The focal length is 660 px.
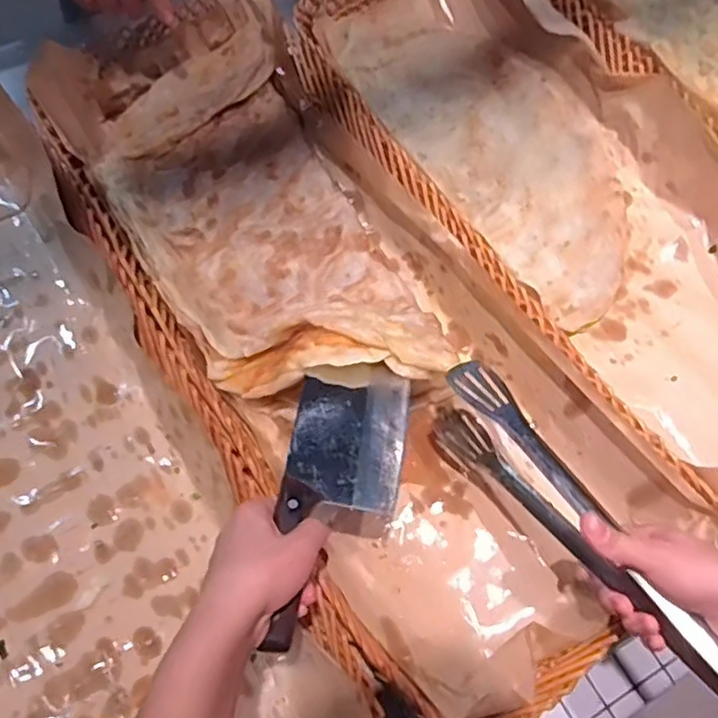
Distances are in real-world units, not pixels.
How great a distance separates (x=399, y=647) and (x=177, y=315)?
0.365 m

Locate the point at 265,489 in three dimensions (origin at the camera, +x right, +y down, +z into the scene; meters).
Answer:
(-0.079, 0.111, 0.542)

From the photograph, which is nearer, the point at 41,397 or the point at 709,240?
the point at 41,397

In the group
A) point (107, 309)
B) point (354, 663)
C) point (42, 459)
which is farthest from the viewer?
point (107, 309)

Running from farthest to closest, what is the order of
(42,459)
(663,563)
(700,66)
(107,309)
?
1. (700,66)
2. (107,309)
3. (42,459)
4. (663,563)

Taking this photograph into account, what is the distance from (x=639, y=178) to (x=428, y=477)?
1.523 ft

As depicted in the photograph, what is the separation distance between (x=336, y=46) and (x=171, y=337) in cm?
46.3

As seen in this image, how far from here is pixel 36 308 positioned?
671 mm

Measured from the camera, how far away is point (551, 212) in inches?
30.55

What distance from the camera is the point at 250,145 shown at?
30.59 inches

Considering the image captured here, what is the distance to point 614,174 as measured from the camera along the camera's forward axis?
0.818 m

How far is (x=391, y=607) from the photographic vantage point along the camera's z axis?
0.564m

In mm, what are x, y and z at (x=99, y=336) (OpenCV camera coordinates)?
(-260, -21, 659)

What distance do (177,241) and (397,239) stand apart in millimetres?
235

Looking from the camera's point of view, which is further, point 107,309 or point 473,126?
point 473,126

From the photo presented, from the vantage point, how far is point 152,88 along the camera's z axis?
784mm

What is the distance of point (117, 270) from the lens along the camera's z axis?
61.8 cm

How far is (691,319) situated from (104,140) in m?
0.684

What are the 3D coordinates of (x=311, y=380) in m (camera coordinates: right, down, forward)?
(-0.041, 0.019, 0.562)

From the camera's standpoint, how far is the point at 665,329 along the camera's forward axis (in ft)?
2.370

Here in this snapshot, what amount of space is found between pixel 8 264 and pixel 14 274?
0.045 ft

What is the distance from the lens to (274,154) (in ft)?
2.541
